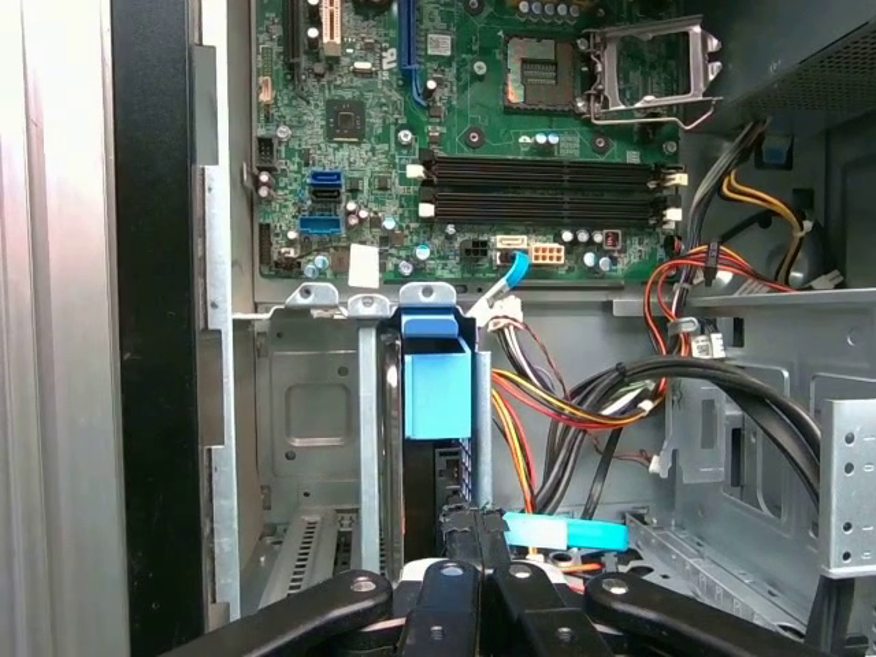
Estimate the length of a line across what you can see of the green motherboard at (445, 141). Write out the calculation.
Physical size ≈ 24.4 cm
Edge pixels: (256, 141), (676, 141)
Size in the image = 676 - 256 = 420 px
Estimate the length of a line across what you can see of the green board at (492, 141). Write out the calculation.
Physical size ≈ 23.6 cm
Edge pixels: (273, 141), (676, 141)
Size in the image = 676 - 273 = 403 px
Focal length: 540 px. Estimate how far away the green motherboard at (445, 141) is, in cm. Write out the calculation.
Distance from the camera = focal length * physical size / size in the image = 540 * 24.4 / 420 = 31.4 cm
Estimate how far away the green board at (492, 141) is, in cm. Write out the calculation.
Distance from the camera = focal length * physical size / size in the image = 540 * 23.6 / 403 = 31.6 cm
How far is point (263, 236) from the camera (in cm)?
29.2
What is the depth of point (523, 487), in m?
0.254
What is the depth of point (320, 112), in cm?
29.8
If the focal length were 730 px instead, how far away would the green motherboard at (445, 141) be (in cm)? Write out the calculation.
Distance from the camera = focal length * physical size / size in the image = 730 * 24.4 / 420 = 42.4 cm
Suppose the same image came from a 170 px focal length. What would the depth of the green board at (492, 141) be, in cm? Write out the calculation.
Distance from the camera = focal length * physical size / size in the image = 170 * 23.6 / 403 = 10.0 cm
